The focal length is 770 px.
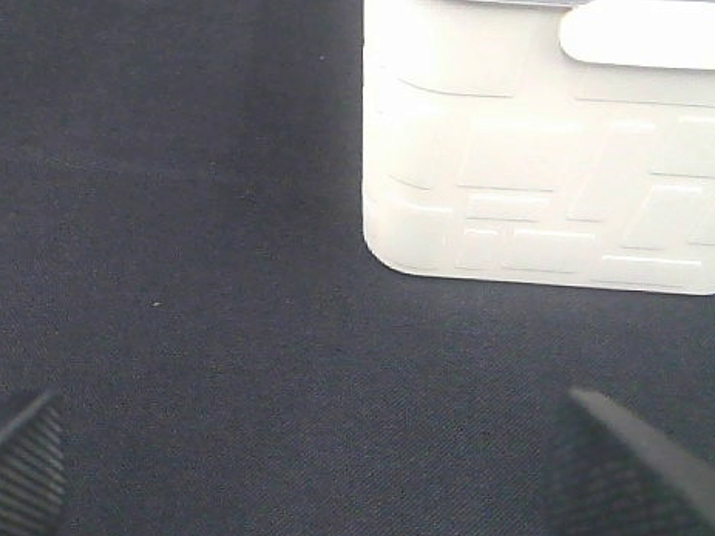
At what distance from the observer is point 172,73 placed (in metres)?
0.531

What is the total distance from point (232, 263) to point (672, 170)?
230mm

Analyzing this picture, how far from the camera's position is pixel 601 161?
347 mm

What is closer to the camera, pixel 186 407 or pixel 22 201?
pixel 186 407

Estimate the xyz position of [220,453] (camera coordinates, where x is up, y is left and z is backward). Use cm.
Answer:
(-8.9, 6.6, -36.9)

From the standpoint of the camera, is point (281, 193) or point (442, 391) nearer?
point (442, 391)

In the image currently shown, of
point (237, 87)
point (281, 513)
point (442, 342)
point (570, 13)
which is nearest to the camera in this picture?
point (570, 13)

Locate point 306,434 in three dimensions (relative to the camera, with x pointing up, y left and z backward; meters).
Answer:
(-0.081, 0.025, -0.378)

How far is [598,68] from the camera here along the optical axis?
0.990 ft

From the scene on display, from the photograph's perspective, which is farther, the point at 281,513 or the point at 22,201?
the point at 22,201

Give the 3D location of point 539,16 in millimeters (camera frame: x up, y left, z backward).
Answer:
(91, -65, -282)

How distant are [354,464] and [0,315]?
0.204m

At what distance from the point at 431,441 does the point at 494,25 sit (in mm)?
198

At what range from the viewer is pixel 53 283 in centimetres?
42.0

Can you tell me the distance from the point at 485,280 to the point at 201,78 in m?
0.245

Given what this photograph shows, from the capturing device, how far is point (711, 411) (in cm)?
40.0

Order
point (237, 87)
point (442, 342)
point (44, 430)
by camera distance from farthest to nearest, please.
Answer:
1. point (237, 87)
2. point (442, 342)
3. point (44, 430)

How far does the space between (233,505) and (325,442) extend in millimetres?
52

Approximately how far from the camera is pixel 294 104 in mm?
519

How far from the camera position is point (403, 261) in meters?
0.426

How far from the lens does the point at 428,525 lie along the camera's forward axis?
0.356m

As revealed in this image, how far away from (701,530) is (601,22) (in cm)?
22.7

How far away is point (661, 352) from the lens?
0.419 meters
